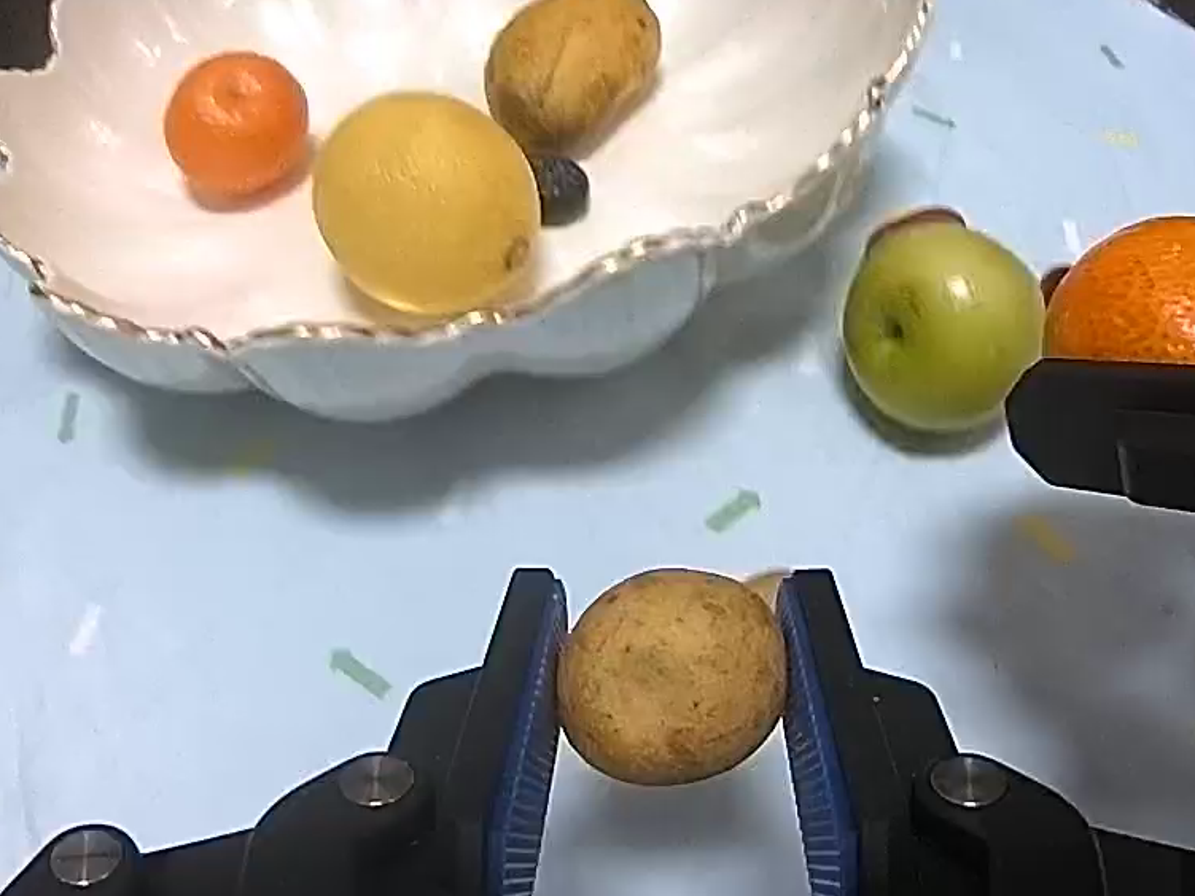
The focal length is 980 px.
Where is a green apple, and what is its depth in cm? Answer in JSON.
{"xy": [941, 328], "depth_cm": 20.8}
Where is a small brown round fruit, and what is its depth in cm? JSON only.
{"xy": [675, 678], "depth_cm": 10.1}
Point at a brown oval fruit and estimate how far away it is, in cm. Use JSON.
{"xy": [572, 61], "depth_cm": 28.7}
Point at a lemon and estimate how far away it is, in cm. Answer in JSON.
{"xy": [428, 204], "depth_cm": 22.0}
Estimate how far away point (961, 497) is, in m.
0.218
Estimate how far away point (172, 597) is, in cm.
20.0
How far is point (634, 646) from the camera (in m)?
0.103
